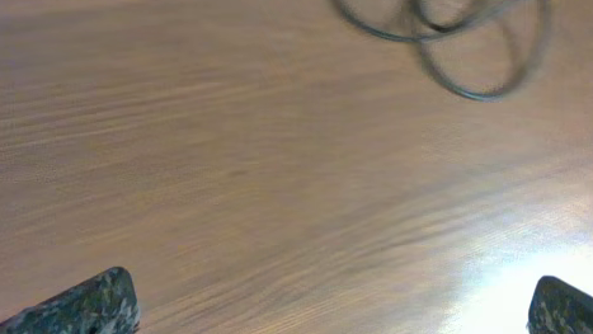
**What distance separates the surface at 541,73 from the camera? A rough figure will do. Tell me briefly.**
Maybe 42 centimetres.

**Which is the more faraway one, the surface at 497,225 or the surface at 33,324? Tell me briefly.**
I think the surface at 497,225.

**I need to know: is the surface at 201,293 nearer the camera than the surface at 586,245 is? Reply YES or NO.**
YES

